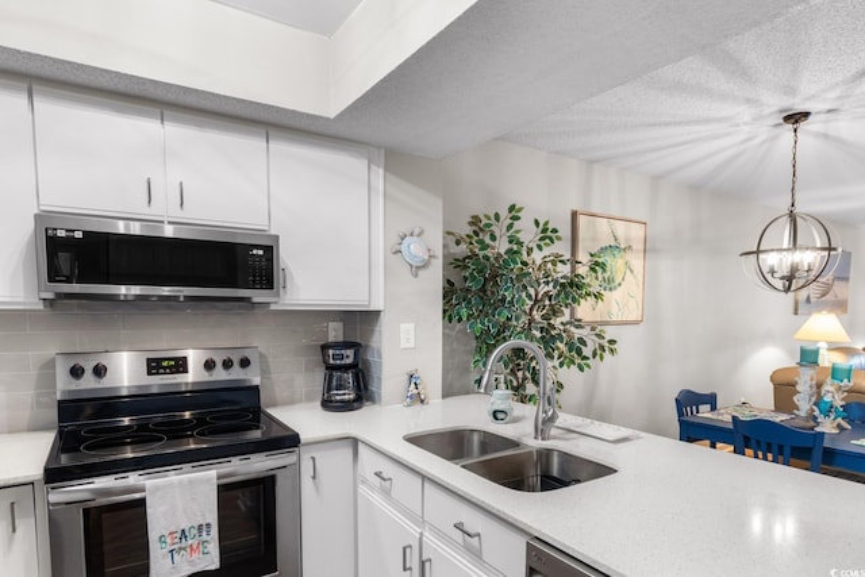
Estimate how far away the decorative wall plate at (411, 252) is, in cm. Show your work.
Edges: (400, 232), (428, 265)
Real size ≈ 22.1 cm
Size in the image = √((428 - 400)² + (265 - 232)²) = 43 px
Focal length ≈ 470 px
Distance = focal length · real size / size in the image = 470 · 22.1 / 43 = 241.6 cm
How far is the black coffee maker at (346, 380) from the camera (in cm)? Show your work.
Edges: (343, 340), (344, 411)
Real size ≈ 34.3 cm
Size in the image = √((344 - 343)² + (411 - 340)²) = 71 px
Distance = focal length · real size / size in the image = 470 · 34.3 / 71 = 227.1 cm
